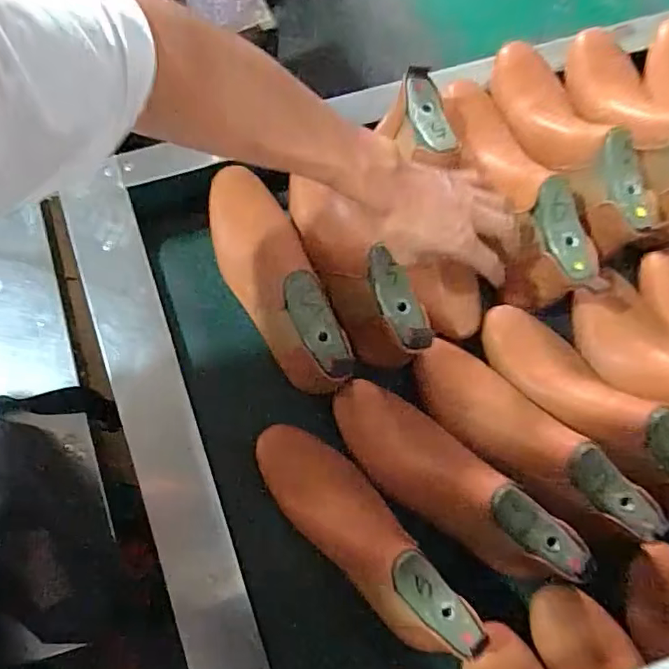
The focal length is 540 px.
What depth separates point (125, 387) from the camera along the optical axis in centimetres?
75.8

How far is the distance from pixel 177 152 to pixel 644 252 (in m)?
0.614

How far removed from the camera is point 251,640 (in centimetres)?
72.5

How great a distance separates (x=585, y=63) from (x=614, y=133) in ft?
0.615

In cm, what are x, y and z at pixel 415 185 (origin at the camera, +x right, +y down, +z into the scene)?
(6.6, -12.6, 50.0)

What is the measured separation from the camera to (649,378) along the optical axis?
2.203ft

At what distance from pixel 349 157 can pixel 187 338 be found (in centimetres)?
31.7

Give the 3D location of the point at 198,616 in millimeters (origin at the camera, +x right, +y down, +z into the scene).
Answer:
(-203, 423, 739)

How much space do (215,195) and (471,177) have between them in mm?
282

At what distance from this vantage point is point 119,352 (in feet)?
2.038

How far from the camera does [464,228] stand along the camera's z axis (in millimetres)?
523

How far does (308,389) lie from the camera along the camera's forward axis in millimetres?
626

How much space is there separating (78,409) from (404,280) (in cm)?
40.0

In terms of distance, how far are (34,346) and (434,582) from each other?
1.730 ft

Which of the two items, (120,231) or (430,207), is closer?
(430,207)

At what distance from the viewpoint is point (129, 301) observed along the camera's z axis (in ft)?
2.092

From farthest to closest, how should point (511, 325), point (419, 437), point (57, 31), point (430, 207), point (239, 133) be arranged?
point (511, 325) > point (419, 437) > point (430, 207) > point (239, 133) > point (57, 31)

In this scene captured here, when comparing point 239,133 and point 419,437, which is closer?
point 239,133

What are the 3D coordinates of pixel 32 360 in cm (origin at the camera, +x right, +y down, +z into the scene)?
(-37.1, 3.2, 61.7)

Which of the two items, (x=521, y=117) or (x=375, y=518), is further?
(x=521, y=117)

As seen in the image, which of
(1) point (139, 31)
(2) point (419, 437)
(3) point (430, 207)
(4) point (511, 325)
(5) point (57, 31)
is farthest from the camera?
(4) point (511, 325)

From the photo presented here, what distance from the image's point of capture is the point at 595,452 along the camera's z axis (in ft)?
1.799

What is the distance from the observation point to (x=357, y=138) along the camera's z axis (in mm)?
449
